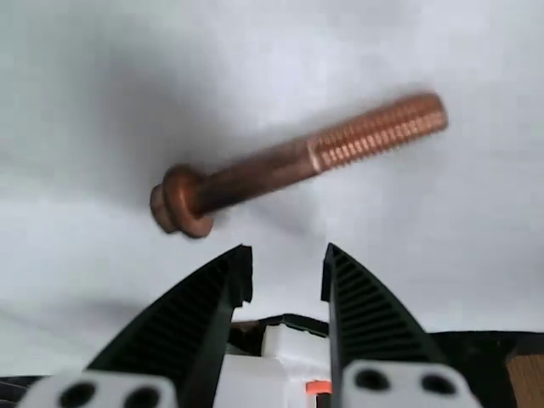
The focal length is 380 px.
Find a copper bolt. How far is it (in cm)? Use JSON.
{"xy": [297, 166], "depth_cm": 11.6}
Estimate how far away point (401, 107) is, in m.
0.103
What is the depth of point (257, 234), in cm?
15.2
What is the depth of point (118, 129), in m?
0.114
